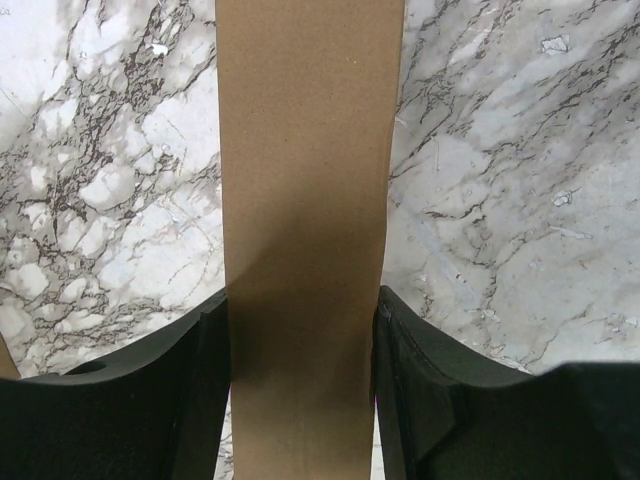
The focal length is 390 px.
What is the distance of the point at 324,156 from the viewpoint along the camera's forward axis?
110 mm

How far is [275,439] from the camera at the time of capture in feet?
0.463

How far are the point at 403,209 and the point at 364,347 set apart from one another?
9.4 centimetres

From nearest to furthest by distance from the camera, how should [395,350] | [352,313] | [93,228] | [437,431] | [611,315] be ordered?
[437,431], [395,350], [352,313], [611,315], [93,228]

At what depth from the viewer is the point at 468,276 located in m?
0.204

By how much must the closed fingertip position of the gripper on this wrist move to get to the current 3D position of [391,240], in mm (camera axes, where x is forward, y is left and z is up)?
(58, -43, 21)

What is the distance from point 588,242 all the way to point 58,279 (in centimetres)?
31.0

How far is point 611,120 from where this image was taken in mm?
175

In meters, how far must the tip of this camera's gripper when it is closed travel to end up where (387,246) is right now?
0.074

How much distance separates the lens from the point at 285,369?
132 millimetres

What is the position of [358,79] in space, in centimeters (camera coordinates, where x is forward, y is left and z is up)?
(10.3, -0.9, 4.4)

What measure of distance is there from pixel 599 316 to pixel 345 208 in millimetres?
165

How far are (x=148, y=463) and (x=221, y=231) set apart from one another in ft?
0.529

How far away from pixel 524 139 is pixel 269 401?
162 mm

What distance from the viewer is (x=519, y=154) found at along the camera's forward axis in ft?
0.610

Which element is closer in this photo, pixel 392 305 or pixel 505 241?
pixel 392 305

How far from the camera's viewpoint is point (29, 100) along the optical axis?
0.739 feet

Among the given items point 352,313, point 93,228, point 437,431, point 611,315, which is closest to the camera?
point 437,431

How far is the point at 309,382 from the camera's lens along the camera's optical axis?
0.437 feet

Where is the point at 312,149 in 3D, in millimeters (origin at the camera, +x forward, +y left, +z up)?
(109, 3, 27)

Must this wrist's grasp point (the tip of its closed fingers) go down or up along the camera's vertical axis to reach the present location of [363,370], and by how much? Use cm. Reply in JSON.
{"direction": "down", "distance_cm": 2.3}

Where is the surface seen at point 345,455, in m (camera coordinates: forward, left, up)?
(0.142, -0.008, -0.077)

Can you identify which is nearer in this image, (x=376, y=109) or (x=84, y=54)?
(x=376, y=109)

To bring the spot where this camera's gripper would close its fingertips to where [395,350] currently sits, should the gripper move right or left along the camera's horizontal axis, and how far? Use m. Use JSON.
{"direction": "right", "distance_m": 0.026}

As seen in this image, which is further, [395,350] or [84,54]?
[84,54]

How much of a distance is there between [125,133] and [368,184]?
0.562 ft

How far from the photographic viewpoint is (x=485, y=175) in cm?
19.1
